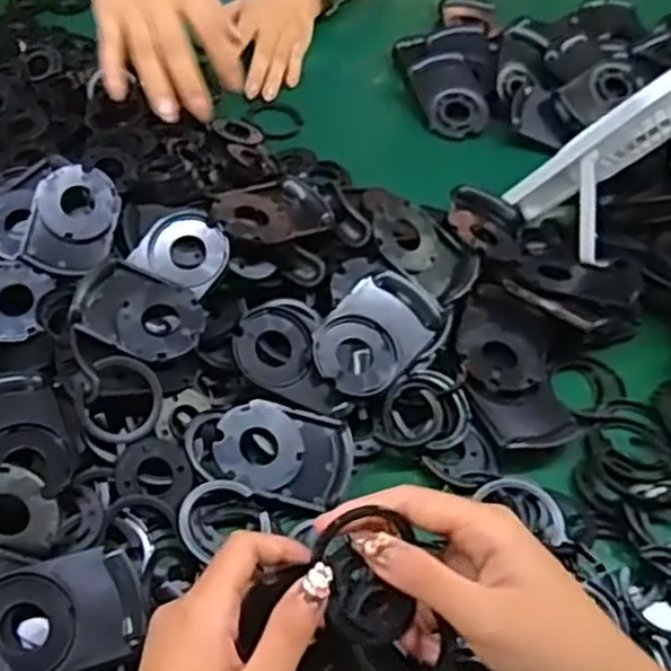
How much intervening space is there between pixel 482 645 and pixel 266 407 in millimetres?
182

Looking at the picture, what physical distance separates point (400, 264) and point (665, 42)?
0.44 metres

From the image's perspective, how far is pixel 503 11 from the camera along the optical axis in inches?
38.16

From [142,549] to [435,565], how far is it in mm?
160

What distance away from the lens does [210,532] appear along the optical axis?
0.43m

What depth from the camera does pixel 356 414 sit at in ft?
1.62

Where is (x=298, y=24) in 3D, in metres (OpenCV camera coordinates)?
(-0.041, -0.293, 0.759)

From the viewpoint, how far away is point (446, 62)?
0.75 m

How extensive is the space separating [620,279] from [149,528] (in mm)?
391

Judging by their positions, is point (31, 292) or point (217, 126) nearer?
point (31, 292)

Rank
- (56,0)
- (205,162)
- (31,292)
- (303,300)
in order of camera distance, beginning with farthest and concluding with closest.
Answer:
(56,0)
(205,162)
(303,300)
(31,292)

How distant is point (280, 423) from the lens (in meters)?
0.47

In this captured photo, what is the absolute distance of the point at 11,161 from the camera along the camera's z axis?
21.26 inches

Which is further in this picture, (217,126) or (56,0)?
(56,0)

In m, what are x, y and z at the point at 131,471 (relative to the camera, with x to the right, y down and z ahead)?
(-0.116, 0.077, 0.428)

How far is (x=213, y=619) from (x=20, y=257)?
0.29 meters

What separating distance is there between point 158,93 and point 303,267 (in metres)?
0.15

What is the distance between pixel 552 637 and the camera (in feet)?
1.14

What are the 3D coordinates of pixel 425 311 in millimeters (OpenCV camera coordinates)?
(52, -14, 519)

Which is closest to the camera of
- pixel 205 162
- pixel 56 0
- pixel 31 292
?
pixel 31 292

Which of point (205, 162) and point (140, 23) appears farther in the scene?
point (205, 162)

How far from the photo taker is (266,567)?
1.198ft

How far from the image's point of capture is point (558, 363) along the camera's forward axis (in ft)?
1.85
